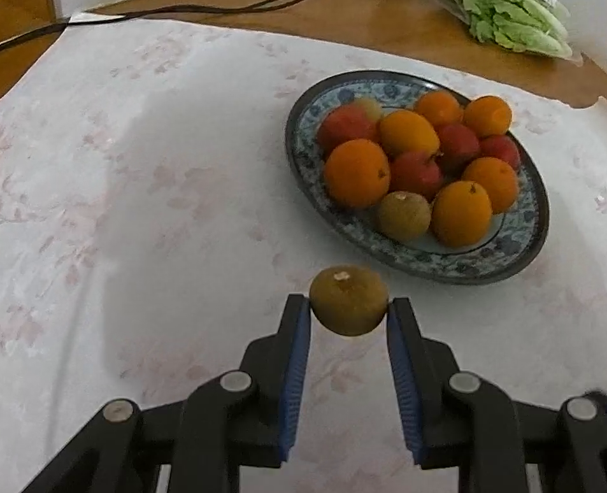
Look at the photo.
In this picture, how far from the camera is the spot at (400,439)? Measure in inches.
6 in
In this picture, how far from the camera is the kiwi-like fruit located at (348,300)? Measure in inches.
5 in
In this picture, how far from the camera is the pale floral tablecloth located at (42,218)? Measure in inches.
7 in
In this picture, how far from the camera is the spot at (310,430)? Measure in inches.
6 in
